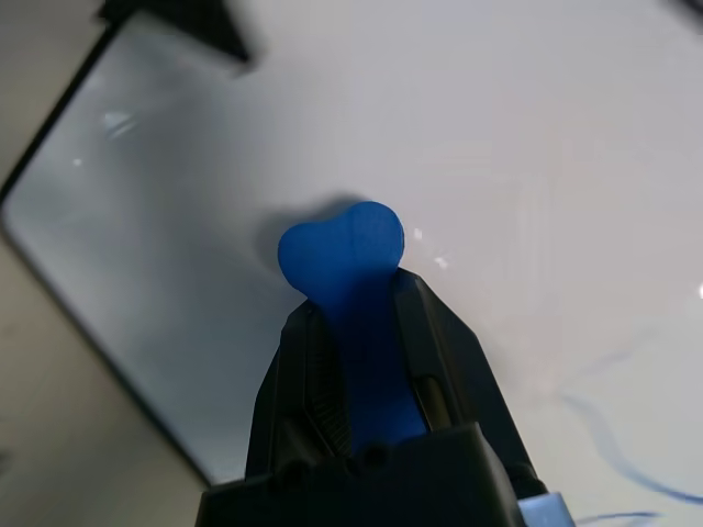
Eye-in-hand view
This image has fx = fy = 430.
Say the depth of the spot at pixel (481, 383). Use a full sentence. The distance from the camera to the spot at pixel (481, 383) is 9 cm.
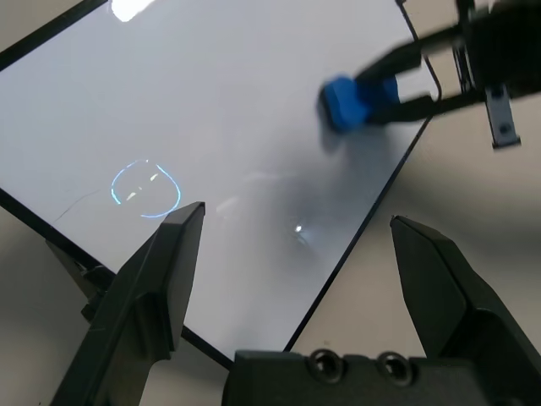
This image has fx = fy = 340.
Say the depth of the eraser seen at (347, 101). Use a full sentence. The distance from the camera to the eraser seen at (347, 101) is 24 cm.
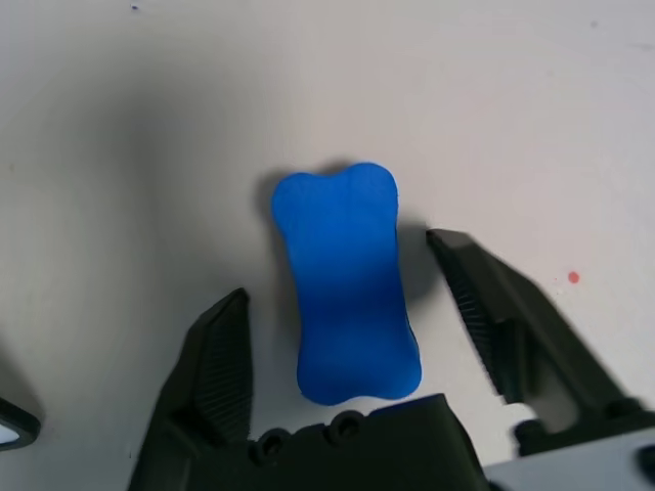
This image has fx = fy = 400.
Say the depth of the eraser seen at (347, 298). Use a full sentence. The distance from the camera to the eraser seen at (347, 298) is 13 cm.
